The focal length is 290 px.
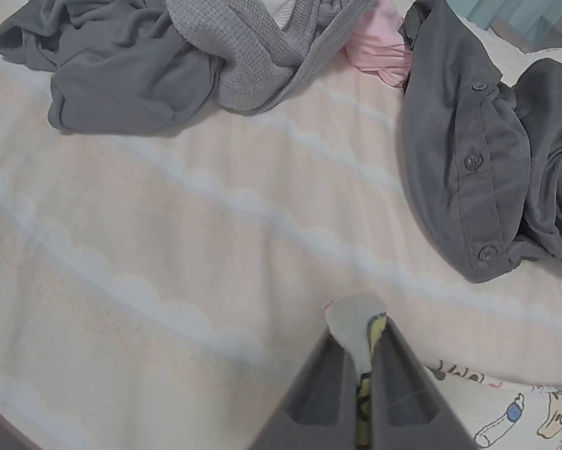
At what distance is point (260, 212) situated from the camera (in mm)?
183

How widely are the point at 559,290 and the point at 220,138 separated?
13.70 inches

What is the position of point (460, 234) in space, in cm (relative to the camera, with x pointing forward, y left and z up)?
(17.6, -12.4, -1.1)

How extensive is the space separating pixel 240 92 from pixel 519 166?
0.203m

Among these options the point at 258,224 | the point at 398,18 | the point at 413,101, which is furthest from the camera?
the point at 398,18

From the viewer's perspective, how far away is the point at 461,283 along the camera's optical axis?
18.9 cm

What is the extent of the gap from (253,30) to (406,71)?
0.198 metres

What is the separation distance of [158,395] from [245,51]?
0.661ft

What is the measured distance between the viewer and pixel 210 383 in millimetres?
135

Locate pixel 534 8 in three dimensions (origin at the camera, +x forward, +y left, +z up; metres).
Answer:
(0.690, -1.082, 0.942)

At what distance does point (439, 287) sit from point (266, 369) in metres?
0.128

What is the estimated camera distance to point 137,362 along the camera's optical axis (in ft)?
0.435

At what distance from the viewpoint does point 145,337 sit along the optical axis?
0.455ft

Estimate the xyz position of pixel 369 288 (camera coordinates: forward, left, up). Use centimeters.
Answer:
(17.5, -5.4, -4.1)

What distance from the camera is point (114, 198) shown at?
0.164 meters

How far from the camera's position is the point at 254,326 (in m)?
0.152

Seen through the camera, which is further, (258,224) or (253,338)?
(258,224)

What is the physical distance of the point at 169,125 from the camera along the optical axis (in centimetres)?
19.4

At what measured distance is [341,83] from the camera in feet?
0.883

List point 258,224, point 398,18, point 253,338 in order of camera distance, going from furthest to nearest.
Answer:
point 398,18 → point 258,224 → point 253,338

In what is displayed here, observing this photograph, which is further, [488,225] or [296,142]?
[296,142]

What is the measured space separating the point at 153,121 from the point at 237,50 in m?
0.071
